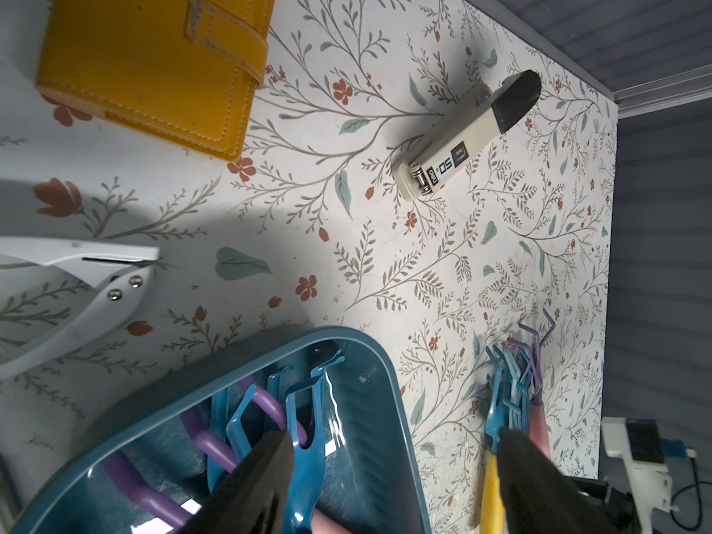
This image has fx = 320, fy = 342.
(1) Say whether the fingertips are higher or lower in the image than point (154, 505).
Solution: Higher
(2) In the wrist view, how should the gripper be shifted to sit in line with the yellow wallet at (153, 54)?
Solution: 0.105 metres left / 0.104 metres up
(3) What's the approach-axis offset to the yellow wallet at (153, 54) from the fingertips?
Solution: Around 0.103 metres
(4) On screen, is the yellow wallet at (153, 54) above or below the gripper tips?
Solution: Above
